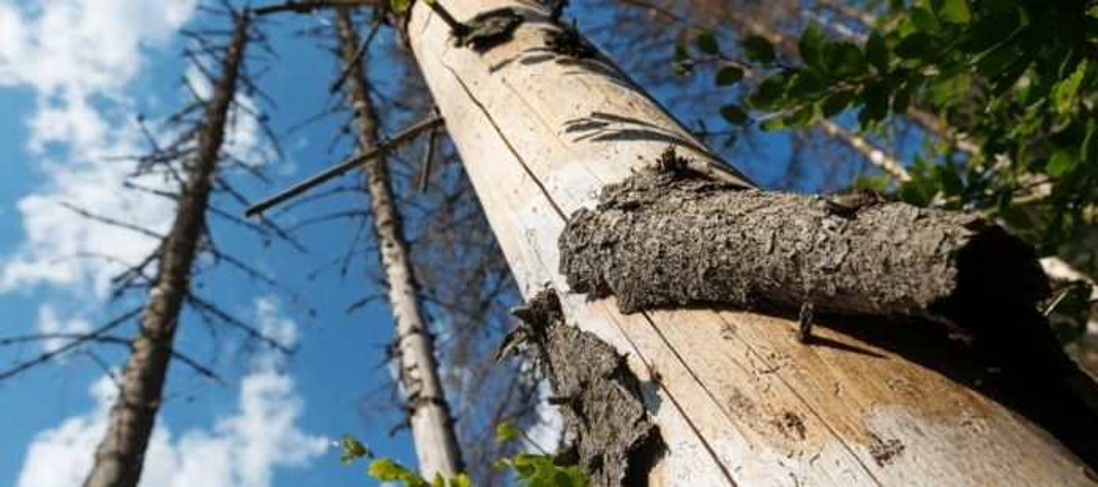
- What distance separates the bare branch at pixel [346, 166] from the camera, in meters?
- 1.693 meters
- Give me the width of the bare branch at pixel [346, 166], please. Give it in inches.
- 0.6 inches
